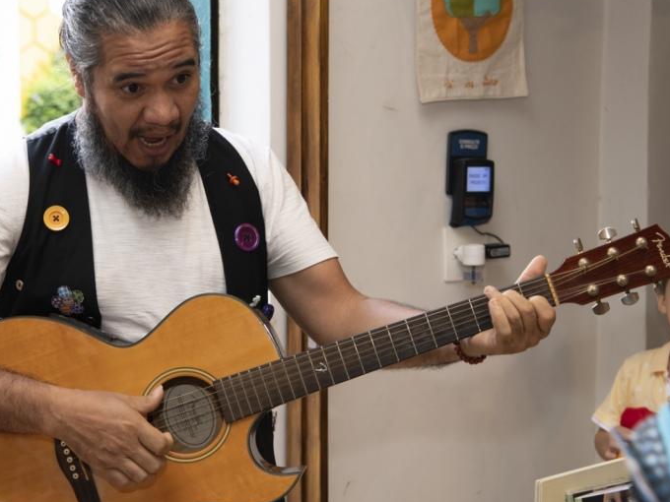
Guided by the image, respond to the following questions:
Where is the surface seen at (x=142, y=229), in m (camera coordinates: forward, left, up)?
(1.92, 0.32, 0.04)

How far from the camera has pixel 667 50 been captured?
10.2ft

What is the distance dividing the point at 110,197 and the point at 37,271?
175 millimetres

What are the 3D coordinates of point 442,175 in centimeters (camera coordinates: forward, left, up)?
(298, -28, 20)

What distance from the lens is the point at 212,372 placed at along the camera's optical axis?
1890mm

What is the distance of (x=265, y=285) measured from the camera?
201 cm

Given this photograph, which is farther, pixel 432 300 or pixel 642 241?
pixel 432 300

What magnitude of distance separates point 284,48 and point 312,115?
0.17 metres

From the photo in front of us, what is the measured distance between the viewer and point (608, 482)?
2.34 meters

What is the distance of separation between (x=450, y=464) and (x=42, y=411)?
1532 millimetres

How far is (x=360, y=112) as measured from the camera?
2.81 m

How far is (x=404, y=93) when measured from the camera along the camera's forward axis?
2869mm

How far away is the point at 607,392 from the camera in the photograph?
331 centimetres

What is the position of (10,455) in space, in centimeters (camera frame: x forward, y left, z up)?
(188, 53, -34)

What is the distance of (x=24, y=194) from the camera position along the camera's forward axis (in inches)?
74.2

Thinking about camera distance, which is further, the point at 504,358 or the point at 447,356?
the point at 504,358

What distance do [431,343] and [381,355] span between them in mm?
83

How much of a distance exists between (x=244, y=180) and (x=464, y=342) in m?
0.48

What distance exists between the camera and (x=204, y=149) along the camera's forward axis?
6.63 feet

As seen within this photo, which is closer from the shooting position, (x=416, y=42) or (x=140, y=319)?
(x=140, y=319)

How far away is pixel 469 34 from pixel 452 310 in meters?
1.27
